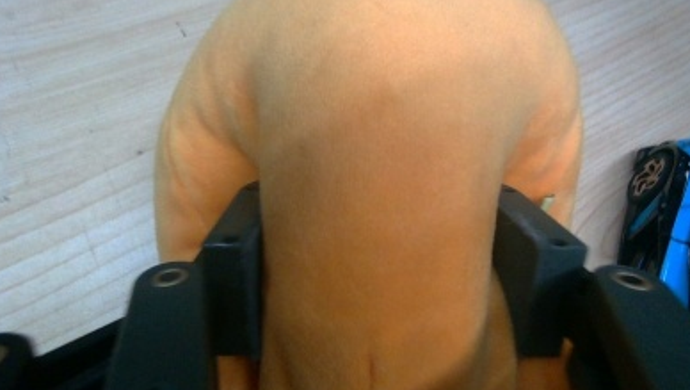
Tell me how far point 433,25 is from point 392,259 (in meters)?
0.048

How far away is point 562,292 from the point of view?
0.242ft

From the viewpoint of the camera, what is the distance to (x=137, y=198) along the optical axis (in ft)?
0.517

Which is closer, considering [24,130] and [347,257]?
[347,257]

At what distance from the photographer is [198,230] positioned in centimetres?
10.3

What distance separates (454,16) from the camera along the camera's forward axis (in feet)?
0.268

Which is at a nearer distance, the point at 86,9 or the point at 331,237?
the point at 331,237

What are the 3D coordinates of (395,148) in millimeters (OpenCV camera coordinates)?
(10, -9, 76)

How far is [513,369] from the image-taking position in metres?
0.079

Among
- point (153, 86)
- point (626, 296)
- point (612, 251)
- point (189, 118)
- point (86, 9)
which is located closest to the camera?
point (626, 296)

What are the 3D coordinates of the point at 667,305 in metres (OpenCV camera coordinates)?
(0.052, 0.018, 0.062)

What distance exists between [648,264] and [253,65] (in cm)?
14.8

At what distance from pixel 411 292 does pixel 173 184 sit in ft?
0.220

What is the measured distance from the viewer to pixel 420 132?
3.02 inches

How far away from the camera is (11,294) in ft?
0.459

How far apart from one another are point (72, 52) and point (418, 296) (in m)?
0.210

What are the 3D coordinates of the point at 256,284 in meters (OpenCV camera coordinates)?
(-0.018, 0.018, 0.078)

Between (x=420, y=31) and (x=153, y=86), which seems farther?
(x=153, y=86)

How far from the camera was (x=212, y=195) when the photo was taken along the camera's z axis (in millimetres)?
101

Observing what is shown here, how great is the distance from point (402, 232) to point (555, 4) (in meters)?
0.205

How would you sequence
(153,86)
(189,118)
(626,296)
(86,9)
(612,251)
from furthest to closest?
(86,9)
(153,86)
(612,251)
(189,118)
(626,296)

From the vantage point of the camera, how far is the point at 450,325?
0.250 feet

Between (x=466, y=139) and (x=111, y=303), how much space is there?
0.448 ft
